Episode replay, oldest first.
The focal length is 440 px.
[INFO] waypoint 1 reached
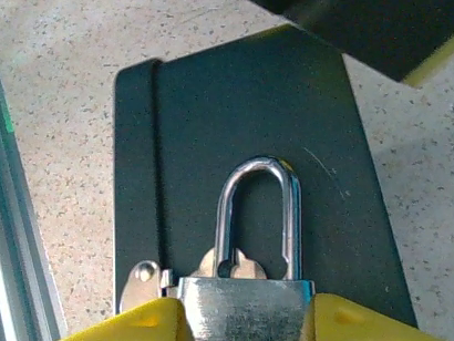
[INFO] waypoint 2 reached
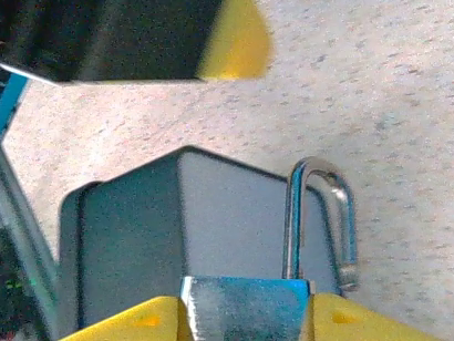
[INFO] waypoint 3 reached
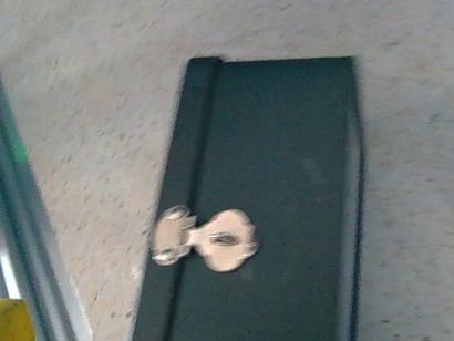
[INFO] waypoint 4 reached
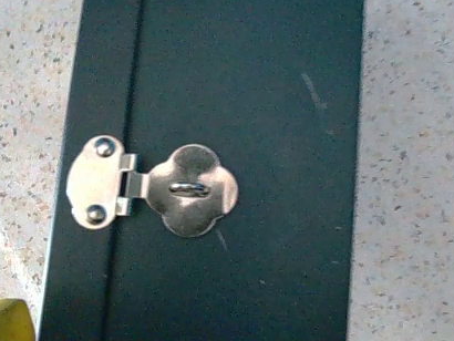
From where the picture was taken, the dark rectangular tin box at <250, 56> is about 0.116 m away.
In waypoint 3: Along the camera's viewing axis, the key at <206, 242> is 0.167 m out.
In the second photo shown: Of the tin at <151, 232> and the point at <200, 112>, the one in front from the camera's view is the tin at <151, 232>.
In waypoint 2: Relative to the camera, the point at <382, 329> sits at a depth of 0.074 m.
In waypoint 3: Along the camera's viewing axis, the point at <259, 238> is 0.162 m out.
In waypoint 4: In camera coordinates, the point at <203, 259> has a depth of 0.108 m.
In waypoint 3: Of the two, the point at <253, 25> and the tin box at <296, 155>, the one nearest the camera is the tin box at <296, 155>.
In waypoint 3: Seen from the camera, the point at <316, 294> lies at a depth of 0.148 m.
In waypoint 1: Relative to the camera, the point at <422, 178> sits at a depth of 0.224 m.
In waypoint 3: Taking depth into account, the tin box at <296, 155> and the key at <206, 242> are 0.048 m apart.
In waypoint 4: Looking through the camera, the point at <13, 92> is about 0.240 m away.
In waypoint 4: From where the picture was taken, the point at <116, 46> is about 0.112 m away.
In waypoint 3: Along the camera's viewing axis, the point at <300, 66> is 0.183 m out.
